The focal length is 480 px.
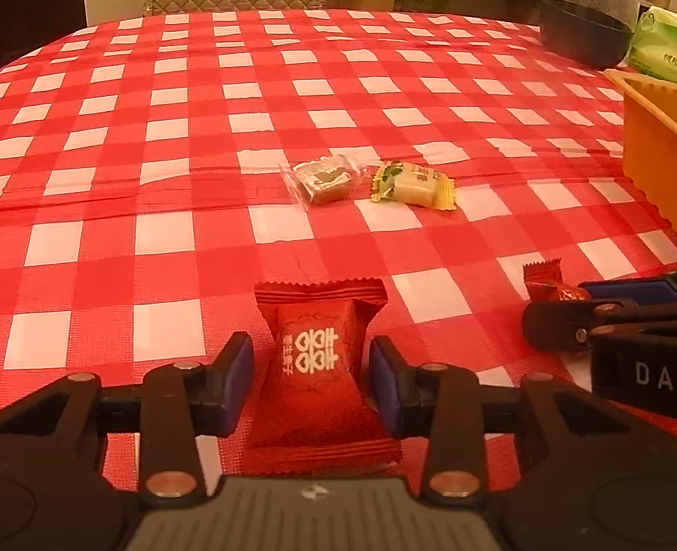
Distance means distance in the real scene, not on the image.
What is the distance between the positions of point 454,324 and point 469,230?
0.210ft

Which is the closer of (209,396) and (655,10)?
(209,396)

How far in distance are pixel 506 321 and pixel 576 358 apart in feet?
0.12

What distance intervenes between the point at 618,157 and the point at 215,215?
29.7cm

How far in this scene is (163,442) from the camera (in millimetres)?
72

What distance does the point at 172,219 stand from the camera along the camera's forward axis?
220mm

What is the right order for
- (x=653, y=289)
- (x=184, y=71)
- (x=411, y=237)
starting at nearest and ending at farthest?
(x=653, y=289), (x=411, y=237), (x=184, y=71)

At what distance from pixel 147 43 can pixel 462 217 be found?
0.35 meters

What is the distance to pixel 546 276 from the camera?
0.19 meters

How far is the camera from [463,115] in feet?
1.10

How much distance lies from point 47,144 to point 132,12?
1.11 metres

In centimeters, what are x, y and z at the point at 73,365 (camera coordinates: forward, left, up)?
(15.9, 9.7, -3.5)

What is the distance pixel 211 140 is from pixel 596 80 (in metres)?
0.43

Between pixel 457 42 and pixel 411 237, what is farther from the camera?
pixel 457 42

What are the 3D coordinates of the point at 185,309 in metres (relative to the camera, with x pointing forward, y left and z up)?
(0.184, 0.060, -0.014)

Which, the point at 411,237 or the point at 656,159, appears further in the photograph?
the point at 656,159

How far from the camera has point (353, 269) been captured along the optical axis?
8.28 inches

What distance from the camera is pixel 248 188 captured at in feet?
0.80

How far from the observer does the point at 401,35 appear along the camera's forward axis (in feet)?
1.58

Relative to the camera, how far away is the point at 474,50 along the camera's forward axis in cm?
44.6

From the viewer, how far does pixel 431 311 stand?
0.20 m

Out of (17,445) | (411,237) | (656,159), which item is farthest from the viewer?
(656,159)

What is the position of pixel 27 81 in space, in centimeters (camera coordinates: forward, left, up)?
(33.2, 27.0, 16.3)
